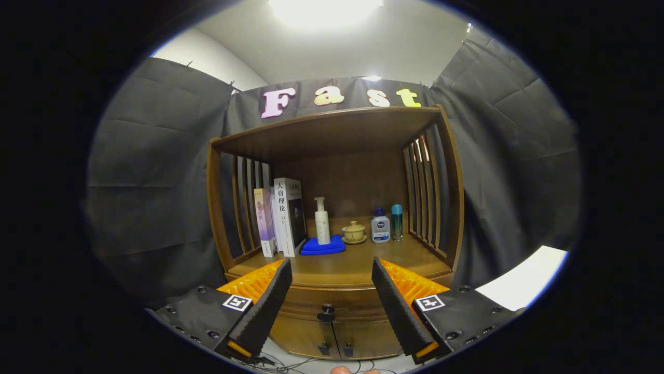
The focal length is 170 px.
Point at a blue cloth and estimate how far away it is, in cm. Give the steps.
Location: (312, 248)
Opposite edges: (302, 247), (344, 242)
Apparent span = √((344 - 302)² + (247 - 242)²) = 42 px
Real span ≈ 12.9 cm
Distance from the camera = focal length × real span / apparent span = 170 × 12.9 / 42 = 52.2 cm
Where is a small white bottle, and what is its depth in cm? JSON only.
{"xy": [321, 214], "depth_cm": 55.0}
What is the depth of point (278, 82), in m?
2.618
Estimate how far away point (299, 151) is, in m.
0.542
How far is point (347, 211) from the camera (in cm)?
64.0
